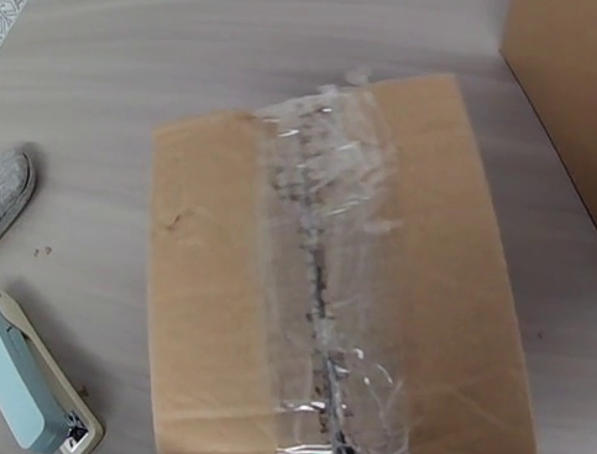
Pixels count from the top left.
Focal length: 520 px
Input: What's the length of the vector from the blue-grey stapler located at (27, 374) to the express box located at (214, 282)?
[A] 44 centimetres [B] 22 centimetres
Output: [B]
Input: How far off is the express box located at (214, 282) from whoever took this picture?
[A] 12 centimetres [B] 48 centimetres [C] 19 centimetres [D] 30 centimetres
Output: [C]
Input: Is the surface at (548, 42) nearer than 20 centimetres to the camera or not?
[A] Yes [B] No
Output: [B]
Input: Out of the surface at (497, 392) and the surface at (507, 234), which one is the farther away?
[A] the surface at (497, 392) [B] the surface at (507, 234)
Output: [B]
Input: Between the blue-grey stapler located at (27, 374) and the surface at (520, 93), which is further from where the shot was taken?
[A] the surface at (520, 93) [B] the blue-grey stapler located at (27, 374)
Output: [A]
Input: distance from camera to the surface at (50, 329)?
[A] 9 centimetres [B] 18 centimetres [C] 38 centimetres [D] 4 centimetres
Output: [C]
